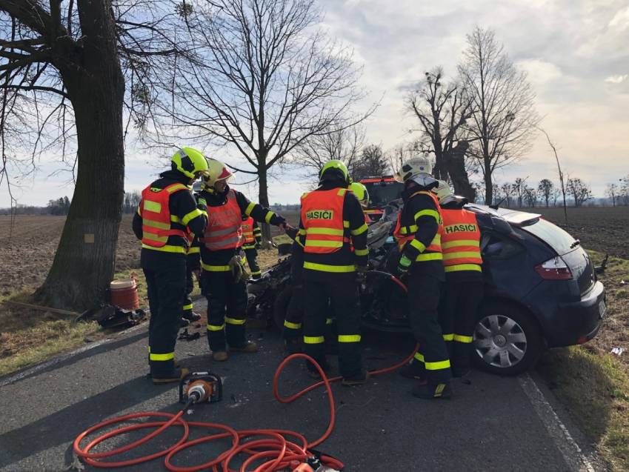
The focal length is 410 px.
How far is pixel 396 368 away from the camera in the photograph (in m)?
4.21

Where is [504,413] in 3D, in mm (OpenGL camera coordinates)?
(1524, -1417, -3320)

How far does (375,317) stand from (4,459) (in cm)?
335

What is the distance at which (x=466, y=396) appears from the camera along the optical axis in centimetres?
362

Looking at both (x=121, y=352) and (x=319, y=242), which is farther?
(x=121, y=352)

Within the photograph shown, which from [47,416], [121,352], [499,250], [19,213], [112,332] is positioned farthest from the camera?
[19,213]

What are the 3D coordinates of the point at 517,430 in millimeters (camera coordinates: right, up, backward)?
(1501, -1441, -3068)

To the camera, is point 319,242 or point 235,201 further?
point 235,201

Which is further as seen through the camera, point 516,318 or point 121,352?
point 121,352

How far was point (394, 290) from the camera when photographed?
14.8 feet

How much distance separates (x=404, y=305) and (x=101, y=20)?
22.1ft

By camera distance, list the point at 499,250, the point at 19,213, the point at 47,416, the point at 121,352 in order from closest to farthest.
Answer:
the point at 47,416
the point at 499,250
the point at 121,352
the point at 19,213

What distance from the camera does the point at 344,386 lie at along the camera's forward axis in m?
3.90

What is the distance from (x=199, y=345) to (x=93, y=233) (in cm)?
330

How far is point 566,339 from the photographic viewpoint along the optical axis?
3724mm

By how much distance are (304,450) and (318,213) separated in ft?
6.62

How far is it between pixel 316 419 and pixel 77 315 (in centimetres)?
495

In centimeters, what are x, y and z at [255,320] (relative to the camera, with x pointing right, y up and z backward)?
(-83, -118, -581)

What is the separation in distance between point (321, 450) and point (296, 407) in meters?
0.66

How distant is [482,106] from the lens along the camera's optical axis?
23.3m

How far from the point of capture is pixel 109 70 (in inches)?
277

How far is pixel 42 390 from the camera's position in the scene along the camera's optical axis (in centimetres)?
403

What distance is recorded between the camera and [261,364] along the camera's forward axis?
176 inches
